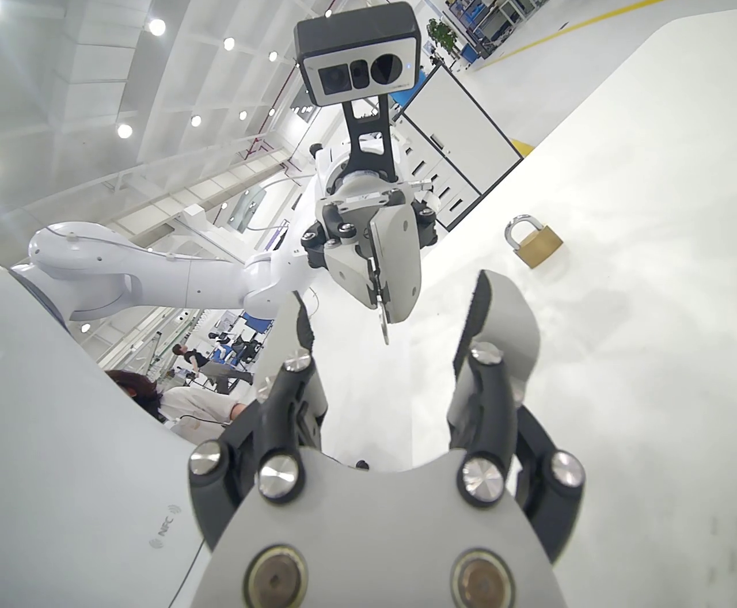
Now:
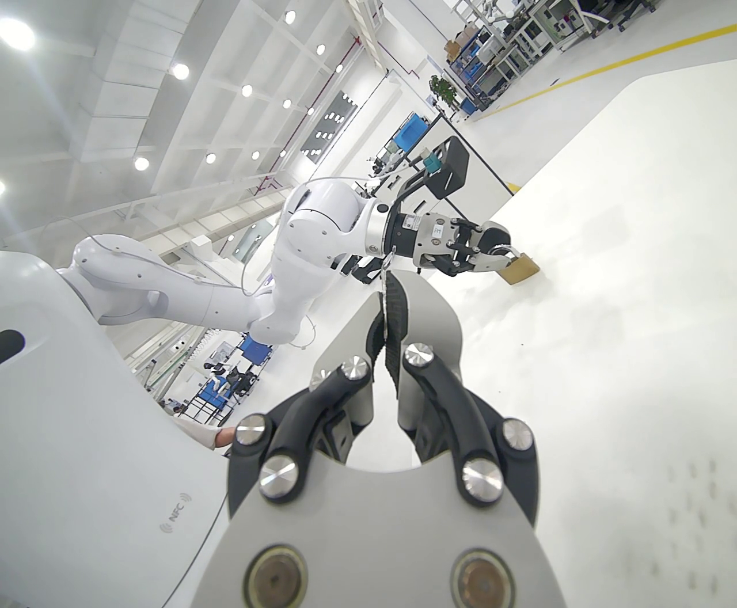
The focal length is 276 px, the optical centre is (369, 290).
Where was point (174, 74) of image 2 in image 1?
[150, 31]
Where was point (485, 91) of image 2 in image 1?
[487, 36]
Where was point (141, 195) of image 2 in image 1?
[128, 164]
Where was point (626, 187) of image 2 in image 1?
[662, 153]
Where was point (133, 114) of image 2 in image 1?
[111, 77]
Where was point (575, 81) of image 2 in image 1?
[587, 26]
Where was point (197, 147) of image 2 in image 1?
[181, 109]
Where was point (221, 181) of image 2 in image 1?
[209, 145]
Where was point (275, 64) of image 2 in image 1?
[258, 11]
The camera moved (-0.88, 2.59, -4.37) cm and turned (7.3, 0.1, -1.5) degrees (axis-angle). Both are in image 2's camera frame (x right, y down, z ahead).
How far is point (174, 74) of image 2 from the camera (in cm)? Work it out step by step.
Same point in image 1: (150, 31)
Lens distortion: too large to triangulate
Depth by eye ~ 281.8 cm
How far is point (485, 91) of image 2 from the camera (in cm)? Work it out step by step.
Same point in image 1: (487, 36)
Lens distortion: too large to triangulate
Depth by eye ~ 491.2 cm
